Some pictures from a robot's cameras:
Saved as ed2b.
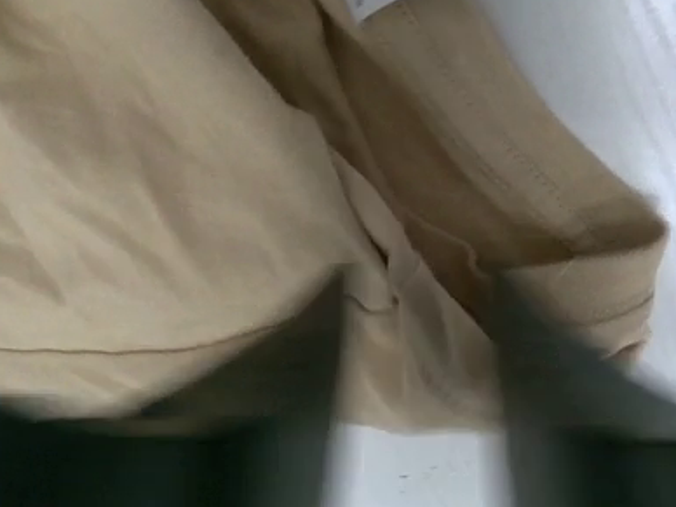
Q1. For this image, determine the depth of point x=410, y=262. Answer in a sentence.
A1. It's about 0.192m away.

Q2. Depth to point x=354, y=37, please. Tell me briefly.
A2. Somewhere near 0.184m.

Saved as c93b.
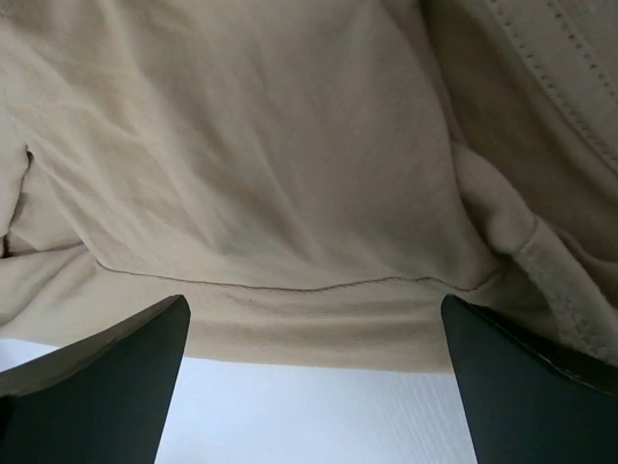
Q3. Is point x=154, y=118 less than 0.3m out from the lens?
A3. Yep

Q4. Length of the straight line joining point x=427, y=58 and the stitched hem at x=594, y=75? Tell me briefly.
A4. Just about 0.038m.

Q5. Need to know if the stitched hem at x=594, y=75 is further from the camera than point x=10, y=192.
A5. Nope

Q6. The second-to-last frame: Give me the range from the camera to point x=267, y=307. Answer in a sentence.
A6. It's about 0.207m away.

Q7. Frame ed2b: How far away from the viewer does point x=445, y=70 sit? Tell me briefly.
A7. Approximately 0.187m.

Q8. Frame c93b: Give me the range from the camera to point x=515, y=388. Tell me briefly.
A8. Looks like 0.096m.

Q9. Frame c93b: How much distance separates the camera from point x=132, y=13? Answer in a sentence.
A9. Point x=132, y=13 sits about 0.149m away.

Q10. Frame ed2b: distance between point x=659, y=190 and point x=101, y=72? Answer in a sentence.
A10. My estimate is 0.167m.

